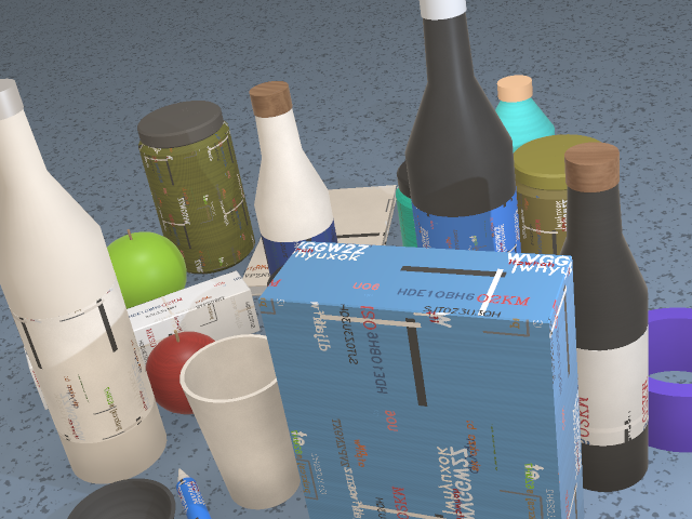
Find the real distance, not the image one, between the bottle near (66,303) and the jar near (197,185).
Around 29.3cm.
How much distance separates the camera from the surface at (211,250)?
Around 96.5cm.
Depth reading at the jar near (197,185)?
Around 93.0cm.
how far the cup near (243,422) from the surface at (150,389)
Around 13.4cm.
